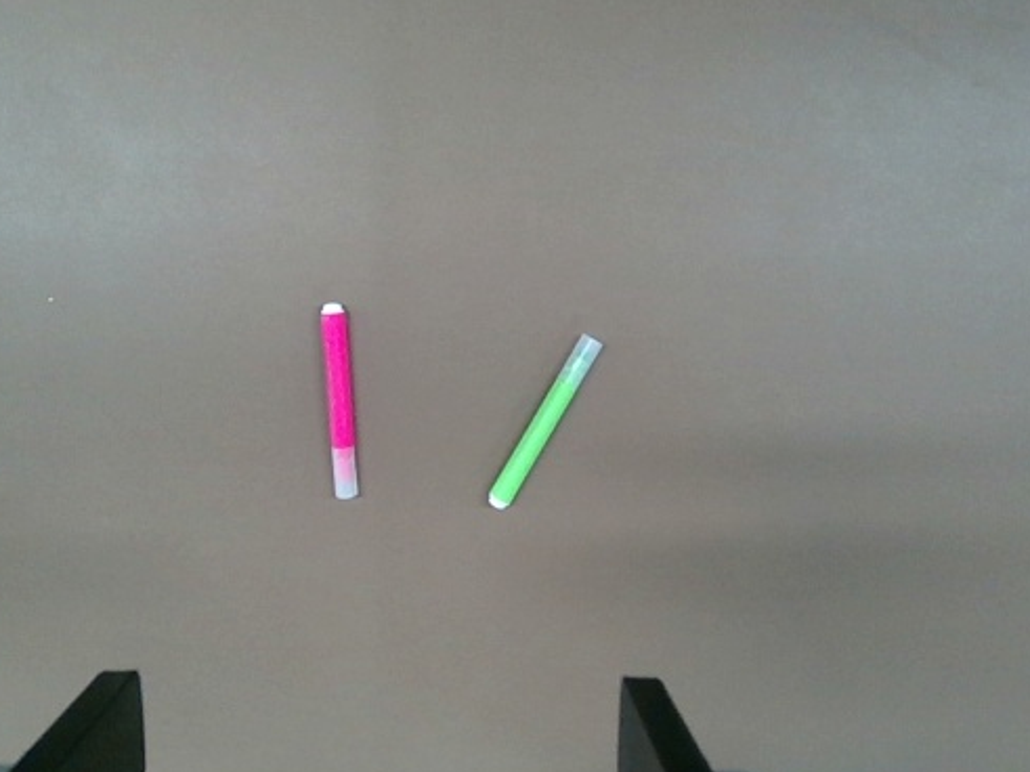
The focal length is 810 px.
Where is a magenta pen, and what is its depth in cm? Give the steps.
Position in the image: (338, 401)
Endpoints: (333, 302), (346, 497)
Size in the image = √((346 - 333)² + (497 - 302)²) = 195 px
True size ≈ 13.3 cm
Depth = focal length · true size / size in the image = 810 · 13.3 / 195 = 55.2 cm
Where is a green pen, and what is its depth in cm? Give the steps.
Position in the image: (548, 422)
Endpoints: (495, 506), (594, 338)
Size in the image = √((594 - 495)² + (506 - 338)²) = 195 px
True size ≈ 13.3 cm
Depth = focal length · true size / size in the image = 810 · 13.3 / 195 = 55.2 cm
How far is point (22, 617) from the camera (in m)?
0.59
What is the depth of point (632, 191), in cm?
53.2
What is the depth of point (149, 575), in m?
0.58
